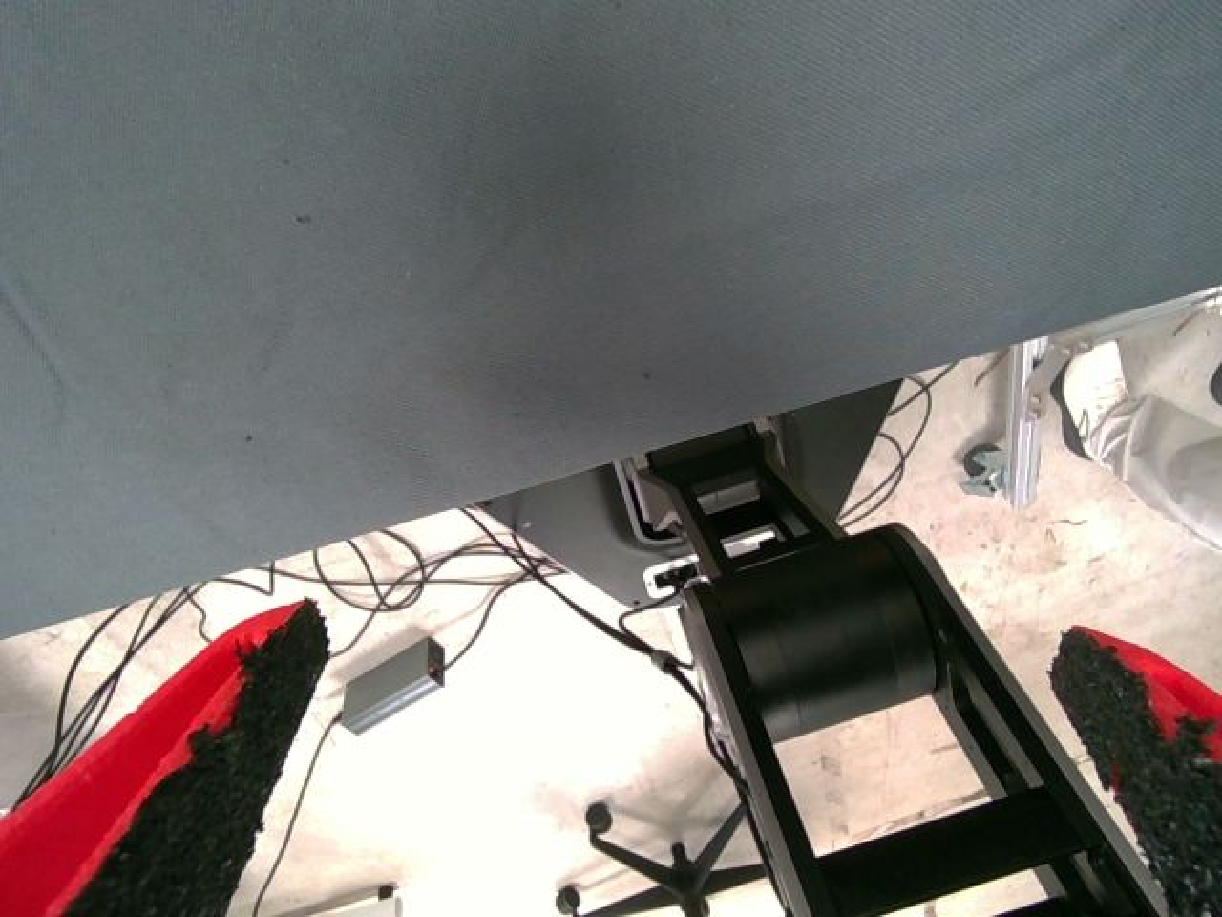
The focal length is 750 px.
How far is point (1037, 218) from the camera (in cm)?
20.4
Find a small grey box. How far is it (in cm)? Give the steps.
Location: (375, 696)
Edge pixels: (341, 715), (444, 655)
Size in the image = sqrt((444 - 341)^2 + (715 - 655)^2) = 119 px
Actual size: about 23.0 cm
Distance = focal length * actual size / size in the image = 750 * 23.0 / 119 = 145.0 cm
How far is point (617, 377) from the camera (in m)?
0.205
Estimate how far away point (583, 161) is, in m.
0.173
